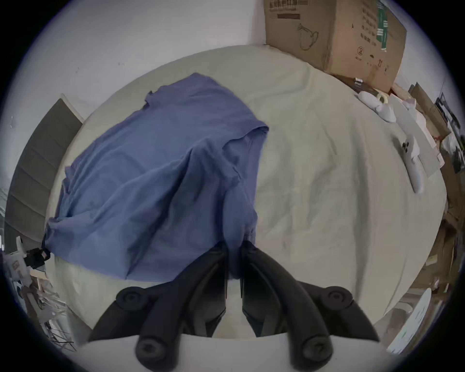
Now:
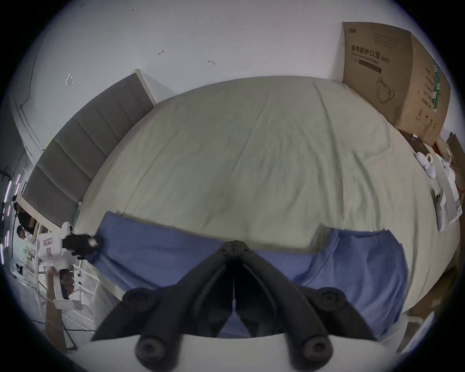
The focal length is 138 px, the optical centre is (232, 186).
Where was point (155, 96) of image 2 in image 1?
[82, 114]
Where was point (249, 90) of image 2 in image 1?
[147, 82]
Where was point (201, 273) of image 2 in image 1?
on the gripper
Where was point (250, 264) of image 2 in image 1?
on the gripper
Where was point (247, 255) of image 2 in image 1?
on the gripper
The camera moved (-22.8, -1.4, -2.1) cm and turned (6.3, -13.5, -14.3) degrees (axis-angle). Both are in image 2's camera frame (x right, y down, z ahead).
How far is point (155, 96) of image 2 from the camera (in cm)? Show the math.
In image 1: (82, 114)
Lens distortion: too large to triangulate
Depth by eye ≈ 89.7 cm
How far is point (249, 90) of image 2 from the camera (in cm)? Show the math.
In image 1: (147, 82)
Lens distortion: too large to triangulate
Depth by eye ≈ 54.9 cm
